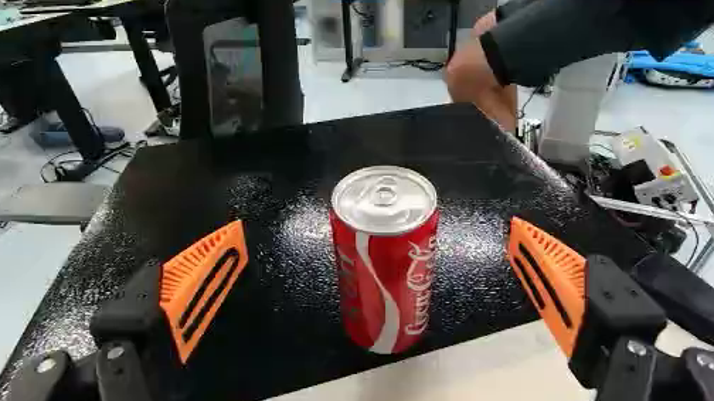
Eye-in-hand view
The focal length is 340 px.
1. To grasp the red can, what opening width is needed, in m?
Best guess: 0.05 m.
